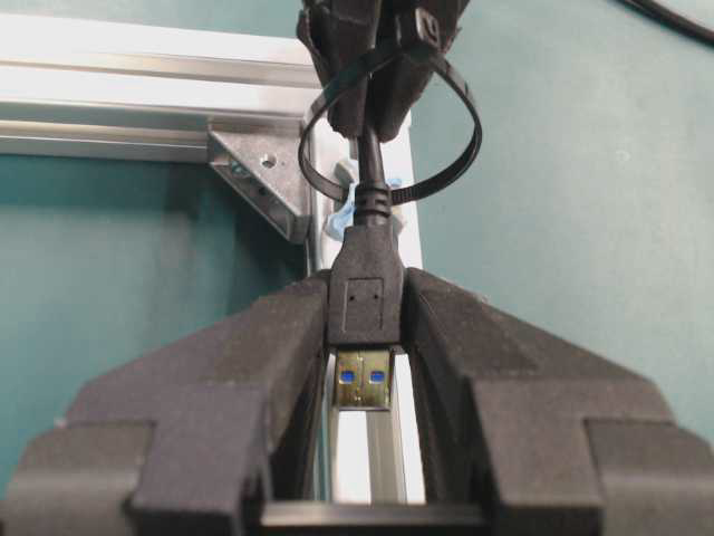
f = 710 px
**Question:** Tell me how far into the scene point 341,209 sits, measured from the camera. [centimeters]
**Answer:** 18.6cm.

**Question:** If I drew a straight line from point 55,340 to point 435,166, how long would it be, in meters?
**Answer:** 0.132m.

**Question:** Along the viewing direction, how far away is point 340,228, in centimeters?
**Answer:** 18.5cm.

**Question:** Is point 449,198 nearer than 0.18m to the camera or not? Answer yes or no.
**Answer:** No.

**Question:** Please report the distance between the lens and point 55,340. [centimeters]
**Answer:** 19.4cm.

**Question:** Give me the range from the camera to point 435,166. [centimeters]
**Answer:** 24.2cm.

